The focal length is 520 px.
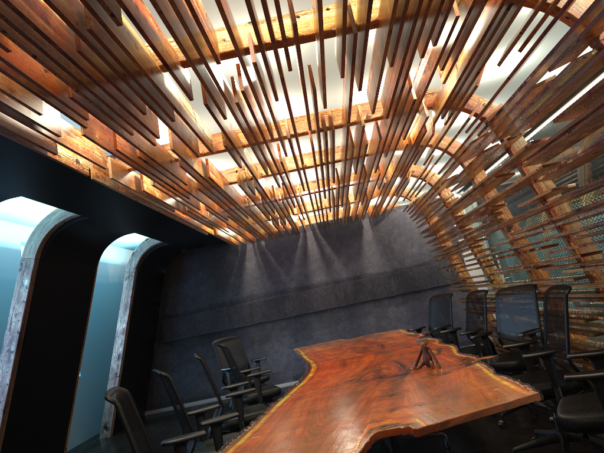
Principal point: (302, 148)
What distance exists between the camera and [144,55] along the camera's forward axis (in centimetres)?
300

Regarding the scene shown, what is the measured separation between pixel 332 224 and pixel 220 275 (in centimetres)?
262

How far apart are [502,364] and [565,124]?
285 cm

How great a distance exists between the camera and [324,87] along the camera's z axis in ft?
12.1

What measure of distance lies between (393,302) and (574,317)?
5.98 metres

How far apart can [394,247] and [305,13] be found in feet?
27.6

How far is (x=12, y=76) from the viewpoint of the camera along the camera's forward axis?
274 centimetres

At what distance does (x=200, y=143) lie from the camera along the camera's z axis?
17.0 feet

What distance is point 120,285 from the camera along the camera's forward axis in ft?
38.4

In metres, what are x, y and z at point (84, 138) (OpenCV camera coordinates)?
(-1.74, -0.08, 4.13)

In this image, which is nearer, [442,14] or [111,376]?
[442,14]

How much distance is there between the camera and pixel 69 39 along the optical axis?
8.78ft

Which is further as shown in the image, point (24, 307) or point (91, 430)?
point (91, 430)

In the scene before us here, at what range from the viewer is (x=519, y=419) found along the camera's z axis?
16.9 ft

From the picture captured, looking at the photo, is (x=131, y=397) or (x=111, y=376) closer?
(x=131, y=397)

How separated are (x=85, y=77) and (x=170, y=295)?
887 cm

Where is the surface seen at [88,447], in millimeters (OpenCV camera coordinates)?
(-3410, 4760, 8250)

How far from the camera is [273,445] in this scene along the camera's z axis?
2.74m

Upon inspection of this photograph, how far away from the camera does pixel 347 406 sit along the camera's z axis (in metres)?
3.31

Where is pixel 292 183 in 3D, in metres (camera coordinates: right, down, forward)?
(-0.13, 0.45, 6.85)

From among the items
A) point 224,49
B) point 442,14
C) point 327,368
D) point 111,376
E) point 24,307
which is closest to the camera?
point 442,14

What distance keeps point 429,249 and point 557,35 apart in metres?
6.51

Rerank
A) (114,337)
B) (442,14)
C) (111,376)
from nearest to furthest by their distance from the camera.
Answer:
(442,14) < (111,376) < (114,337)
